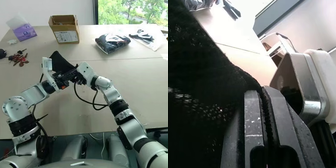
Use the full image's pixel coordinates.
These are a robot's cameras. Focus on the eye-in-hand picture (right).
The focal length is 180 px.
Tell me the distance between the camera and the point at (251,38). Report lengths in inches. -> 25.1 inches.
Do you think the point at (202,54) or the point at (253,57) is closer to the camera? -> The point at (202,54).
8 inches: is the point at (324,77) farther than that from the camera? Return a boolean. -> False
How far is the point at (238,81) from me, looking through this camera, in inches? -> 3.4 inches.
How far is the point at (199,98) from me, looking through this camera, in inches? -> 3.4 inches.
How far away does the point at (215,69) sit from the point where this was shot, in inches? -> 3.2 inches.
